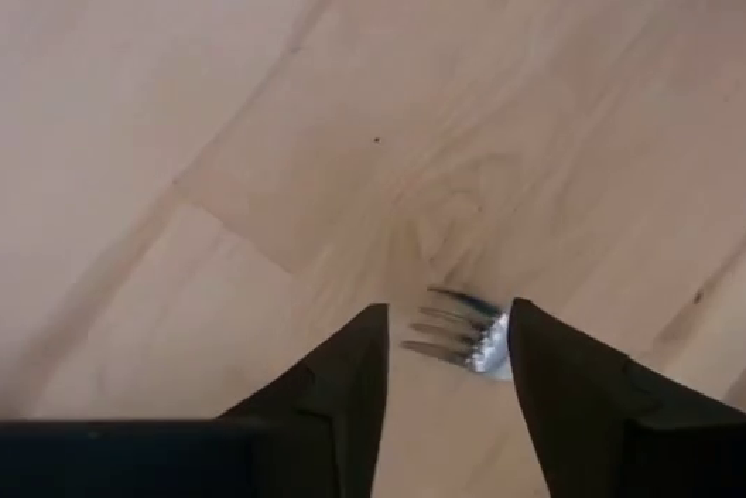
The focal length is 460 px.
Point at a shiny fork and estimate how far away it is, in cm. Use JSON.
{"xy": [468, 344], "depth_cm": 18.1}
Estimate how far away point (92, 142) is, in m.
0.149
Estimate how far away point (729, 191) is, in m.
0.189
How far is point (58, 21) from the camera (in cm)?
14.2
